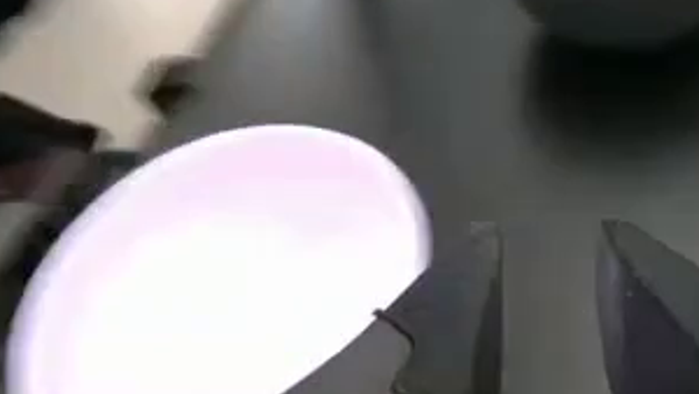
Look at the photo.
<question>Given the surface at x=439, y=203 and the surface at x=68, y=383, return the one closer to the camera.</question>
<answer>surface at x=68, y=383</answer>
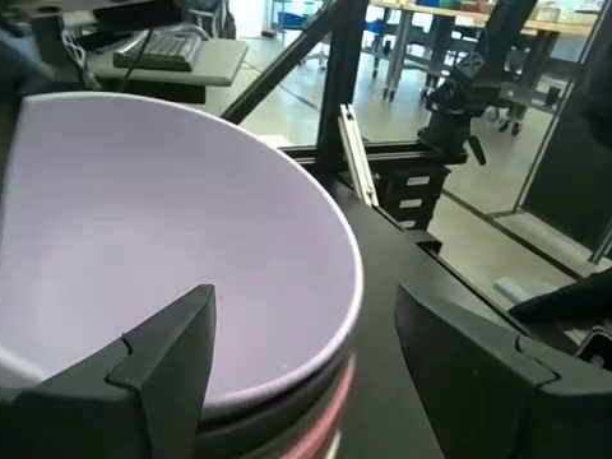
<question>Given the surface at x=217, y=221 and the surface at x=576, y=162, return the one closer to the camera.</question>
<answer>surface at x=217, y=221</answer>
